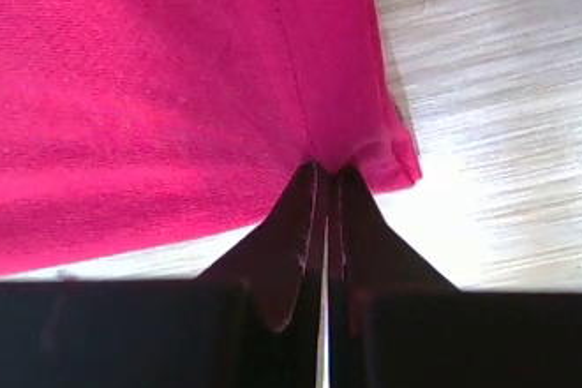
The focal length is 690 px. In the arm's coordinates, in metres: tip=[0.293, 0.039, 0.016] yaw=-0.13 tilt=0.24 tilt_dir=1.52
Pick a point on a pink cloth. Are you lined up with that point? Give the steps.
Pink cloth: pixel (74, 9)
Spot straight below the gripper: (329, 156)
Gap right in the image: about -0.048 m
Gap up in the image: about 0.039 m
Image right, in the arm's axes = (cos(yaw), sin(yaw)) = (cos(-0.13), sin(-0.13)) = (0.992, -0.130)
Image up, in the arm's axes = (-sin(yaw), cos(yaw)) = (0.130, 0.992)
Move = gap right * image right + gap up * image up = -0.048 * (0.992, -0.130) + 0.039 * (0.130, 0.992) = (-0.043, 0.045) m
New position = tip + move = (0.293, 0.039) + (-0.043, 0.045) = (0.250, 0.084) m
Length of the move = sqrt((-0.043)^2 + 0.045^2) = 0.062 m
Lined up (within 0.02 m)? 0.062 >= 0.02, so no
